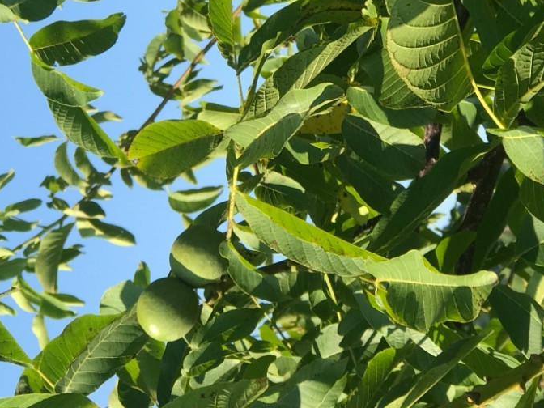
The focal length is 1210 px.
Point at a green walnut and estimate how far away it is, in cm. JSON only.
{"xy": [168, 309], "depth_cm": 92.8}
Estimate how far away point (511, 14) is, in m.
0.890
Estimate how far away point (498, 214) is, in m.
0.930
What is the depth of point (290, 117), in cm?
78.8
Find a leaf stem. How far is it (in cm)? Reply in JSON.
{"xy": [478, 88], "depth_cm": 78.0}
